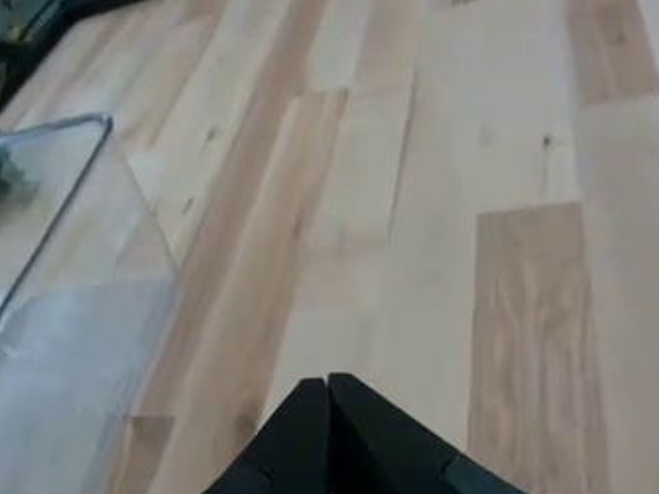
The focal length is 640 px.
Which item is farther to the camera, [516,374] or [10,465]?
[10,465]

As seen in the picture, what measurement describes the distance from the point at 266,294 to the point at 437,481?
0.849 feet

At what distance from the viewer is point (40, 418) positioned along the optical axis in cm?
30.7

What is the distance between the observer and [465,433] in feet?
0.776

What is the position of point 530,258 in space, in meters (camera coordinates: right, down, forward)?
(0.086, 0.006, 0.288)

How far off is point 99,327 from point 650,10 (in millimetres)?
363

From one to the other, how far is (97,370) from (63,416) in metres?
0.028

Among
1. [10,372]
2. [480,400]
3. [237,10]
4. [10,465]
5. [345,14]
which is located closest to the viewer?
[480,400]

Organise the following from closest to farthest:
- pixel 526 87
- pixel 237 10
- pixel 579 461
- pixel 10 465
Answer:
1. pixel 579 461
2. pixel 10 465
3. pixel 526 87
4. pixel 237 10

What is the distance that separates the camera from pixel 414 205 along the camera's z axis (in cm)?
33.6

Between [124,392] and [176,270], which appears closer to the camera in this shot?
[124,392]

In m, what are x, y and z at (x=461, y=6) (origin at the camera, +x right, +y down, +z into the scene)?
(0.091, -0.168, 0.472)

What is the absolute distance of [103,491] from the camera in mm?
264

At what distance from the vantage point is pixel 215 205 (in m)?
0.393

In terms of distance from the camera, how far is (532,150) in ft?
1.113

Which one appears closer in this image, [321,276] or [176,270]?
[321,276]

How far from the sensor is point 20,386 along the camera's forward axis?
12.92 inches

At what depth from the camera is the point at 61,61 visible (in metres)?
0.680

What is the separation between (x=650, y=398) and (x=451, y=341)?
7.4 centimetres

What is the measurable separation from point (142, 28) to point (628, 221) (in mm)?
544

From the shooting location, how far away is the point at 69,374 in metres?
0.324

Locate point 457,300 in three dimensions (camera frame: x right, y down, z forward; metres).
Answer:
(0.055, 0.023, 0.283)

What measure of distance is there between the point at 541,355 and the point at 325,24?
36.0cm
